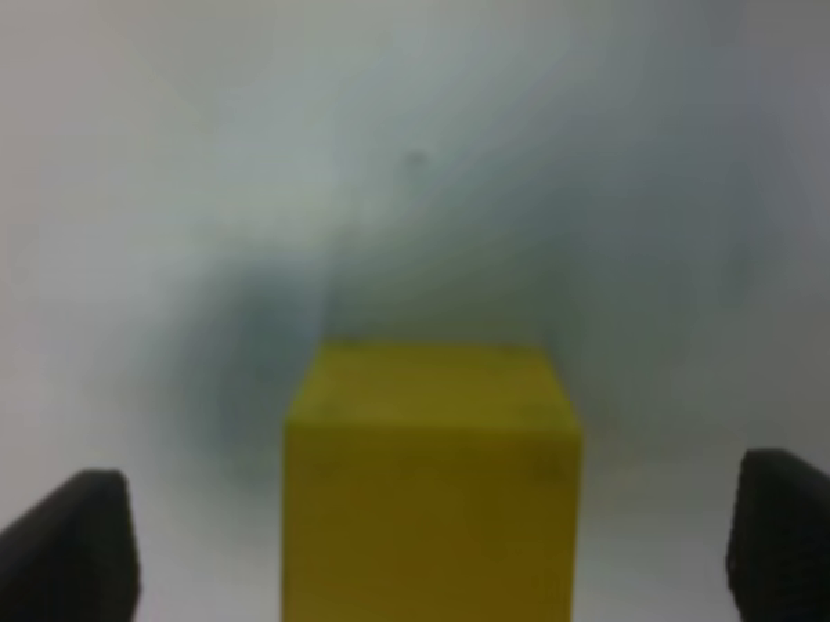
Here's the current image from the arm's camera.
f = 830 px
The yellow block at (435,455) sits 1 centimeter from the gripper's fingertips.
